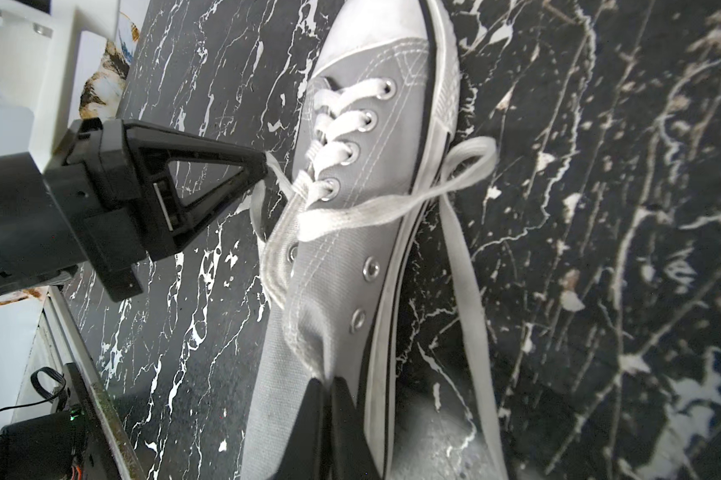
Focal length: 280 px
If detections are sorted by top-left-origin y in descending order, which comes first, the white toe cap near [380, 17] or the shoe near [372, 166]?

The shoe.

Once the picture is rotated 180 degrees, which would have the smaller top-origin y pixel value, the white toe cap near [380, 17] or the shoe near [372, 166]?

The shoe.

